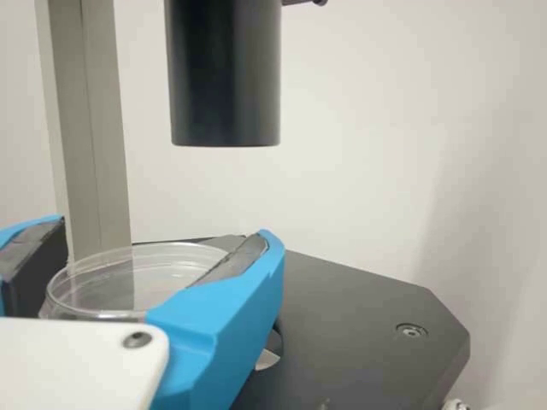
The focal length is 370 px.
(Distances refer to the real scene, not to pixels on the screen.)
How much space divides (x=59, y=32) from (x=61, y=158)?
0.072 metres

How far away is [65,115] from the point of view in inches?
8.89

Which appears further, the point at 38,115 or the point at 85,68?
the point at 38,115

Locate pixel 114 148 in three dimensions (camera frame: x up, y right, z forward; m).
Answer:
(0.037, -0.105, 0.248)

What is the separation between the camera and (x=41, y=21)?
0.209 m

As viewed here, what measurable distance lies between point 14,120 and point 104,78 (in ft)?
2.496

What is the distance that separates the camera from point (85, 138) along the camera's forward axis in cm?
23.4

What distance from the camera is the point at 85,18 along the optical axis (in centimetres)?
21.9

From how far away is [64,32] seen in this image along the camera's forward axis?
214 millimetres

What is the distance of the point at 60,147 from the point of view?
229mm

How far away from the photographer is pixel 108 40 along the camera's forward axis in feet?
0.756

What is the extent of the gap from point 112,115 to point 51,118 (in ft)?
0.112

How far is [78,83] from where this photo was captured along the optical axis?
8.87 inches

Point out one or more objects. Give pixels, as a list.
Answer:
- dark tube (224, 69)

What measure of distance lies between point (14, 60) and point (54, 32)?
0.737m

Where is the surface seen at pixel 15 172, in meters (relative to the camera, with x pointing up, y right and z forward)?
(0.074, -0.595, 0.868)
